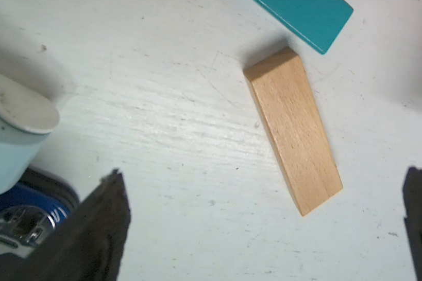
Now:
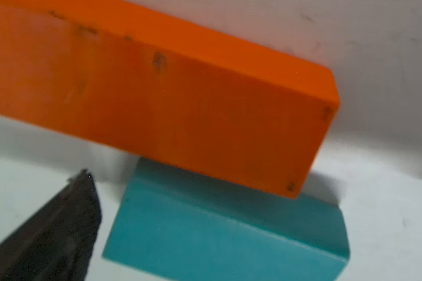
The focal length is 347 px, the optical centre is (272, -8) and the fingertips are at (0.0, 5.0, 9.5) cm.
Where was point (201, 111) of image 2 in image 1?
out of view
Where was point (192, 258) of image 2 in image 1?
out of view
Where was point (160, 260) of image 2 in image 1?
out of view
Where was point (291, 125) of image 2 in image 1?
out of view
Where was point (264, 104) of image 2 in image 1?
out of view
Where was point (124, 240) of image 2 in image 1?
out of view
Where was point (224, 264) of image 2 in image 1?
[301, 1]
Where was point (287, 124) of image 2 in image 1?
out of view
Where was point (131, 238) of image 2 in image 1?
out of view
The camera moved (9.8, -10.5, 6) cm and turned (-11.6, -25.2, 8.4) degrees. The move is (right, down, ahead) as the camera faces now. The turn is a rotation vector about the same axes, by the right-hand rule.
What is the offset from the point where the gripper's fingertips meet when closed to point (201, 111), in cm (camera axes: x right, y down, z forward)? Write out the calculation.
In image 1: out of view, so can't triangulate
Depth ≈ 7.6 cm
Right of the camera = (x - centre x) * depth / focal length = (201 - 272) * 7.6 / 347 = -1.6 cm
Down from the camera = (y - centre y) * depth / focal length = (111 - (-8)) * 7.6 / 347 = 2.6 cm
Offset = (right, down, depth) - fingertips = (-1.6, 2.6, 7.6) - (0.0, 5.0, 9.5) = (-1.6, -2.4, -1.9) cm
Between the fingers? no
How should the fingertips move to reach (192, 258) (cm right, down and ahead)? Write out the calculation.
In image 1: out of view, so can't triangulate
Depth ≈ 9.3 cm
Right of the camera ≈ -2.1 cm
Down from the camera ≈ 6.7 cm
Offset = (right, down, depth) - fingertips = (-2.1, 6.7, 9.3) - (0.0, 5.0, 9.5) = (-2.1, 1.7, -0.2) cm
Between the fingers? maybe
